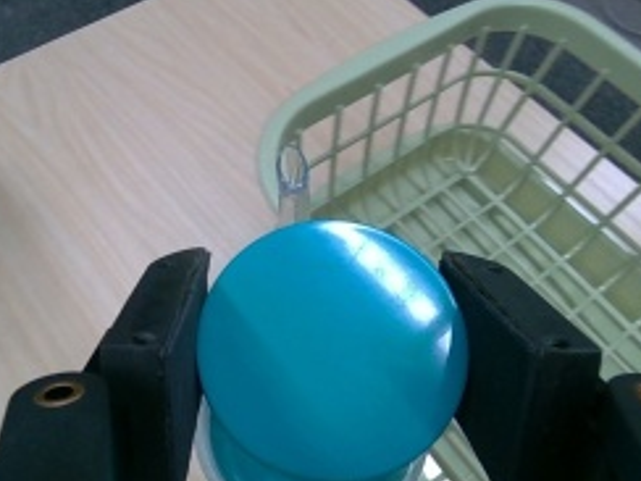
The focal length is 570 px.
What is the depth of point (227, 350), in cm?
7.8
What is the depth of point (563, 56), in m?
1.36
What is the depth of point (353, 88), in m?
0.29
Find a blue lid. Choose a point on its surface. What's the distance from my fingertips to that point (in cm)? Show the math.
Where the fingertips would meet: pixel (314, 288), depth ≈ 11.2 cm
Blue lid: pixel (329, 340), depth ≈ 7.8 cm
Forward = object depth − fingertip depth = 7.8 − 11.2 = -3.4 cm
Right of the fingertips ≈ -0.1 cm
Down from the fingertips ≈ 0.5 cm
Straight-line distance = √(forward² + right² + down²) = √((-3.4)² + (-0.1)² + 0.5²) = 3.4 cm
